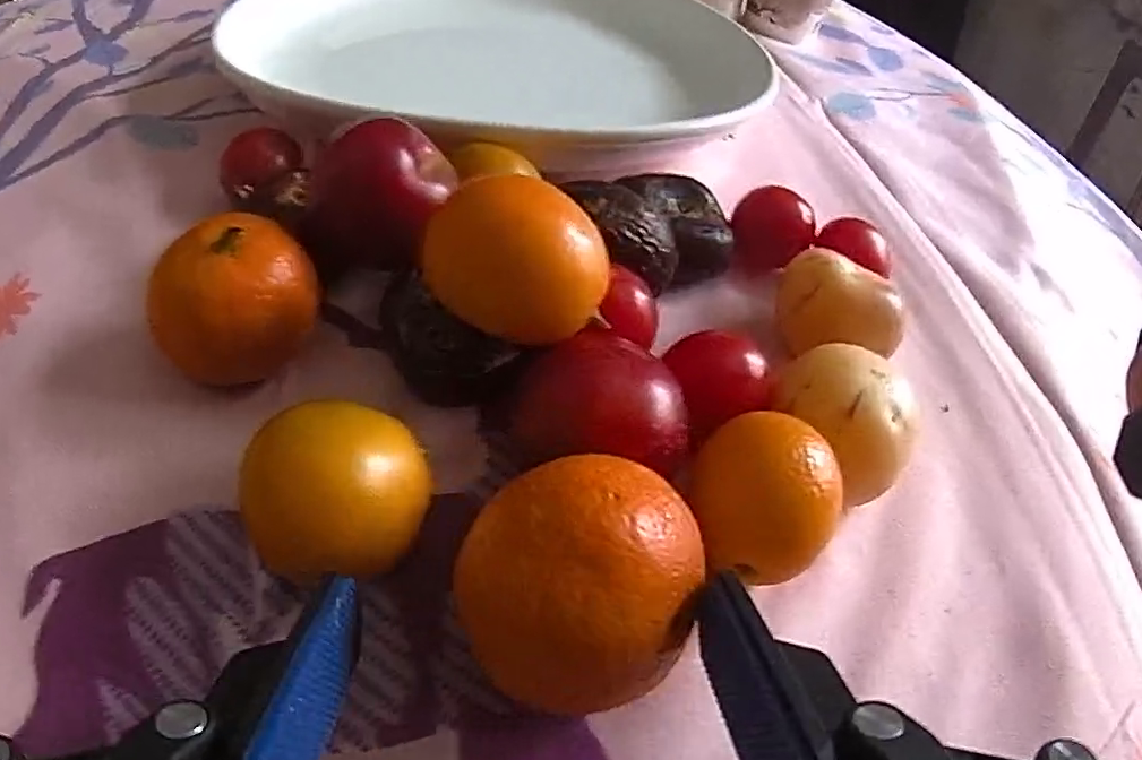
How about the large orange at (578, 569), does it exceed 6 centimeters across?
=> No.
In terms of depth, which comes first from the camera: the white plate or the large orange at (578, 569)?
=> The large orange.
